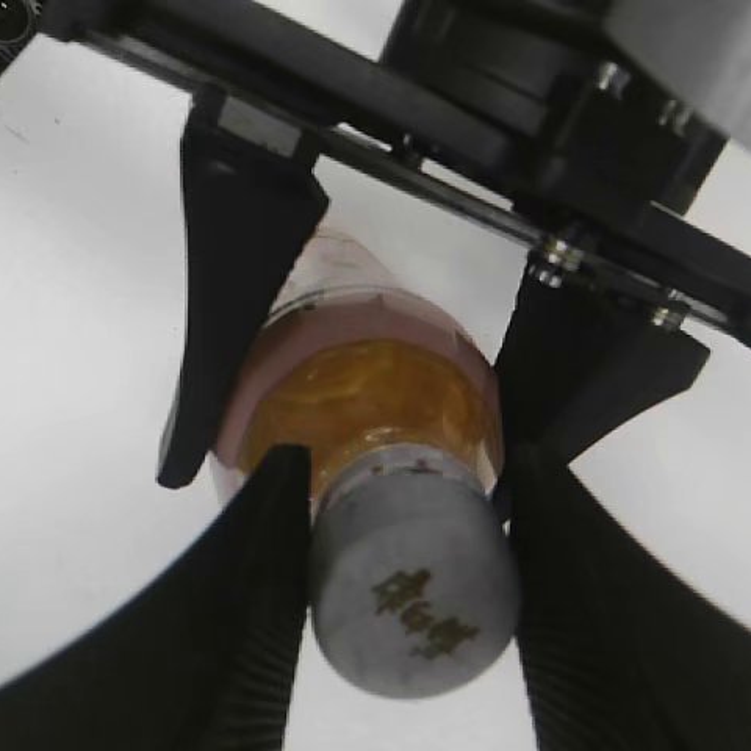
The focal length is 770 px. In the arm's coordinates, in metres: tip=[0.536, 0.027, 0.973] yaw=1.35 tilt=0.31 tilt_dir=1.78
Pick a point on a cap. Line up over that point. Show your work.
Cap: pixel (412, 567)
Going straight down, the gripper lands at: (413, 507)
Error right in the picture ~ -0.006 m
Error up in the picture ~ 0.002 m
Picture right, in the arm's axes = (cos(yaw), sin(yaw)) = (cos(1.35), sin(1.35)) = (0.219, 0.976)
Picture up, in the arm's axes = (-sin(yaw), cos(yaw)) = (-0.976, 0.219)
Move = error right * picture right + error up * picture up = -0.006 * (0.219, 0.976) + 0.002 * (-0.976, 0.219) = (-0.003, -0.005) m
Goal = tip + move = (0.536, 0.027) + (-0.003, -0.005) = (0.533, 0.022) m
Length of the move = sqrt((-0.003)**2 + (-0.005)**2) = 0.006 m
Lined up already (within 0.02 m)? 0.006 < 0.02, so yes
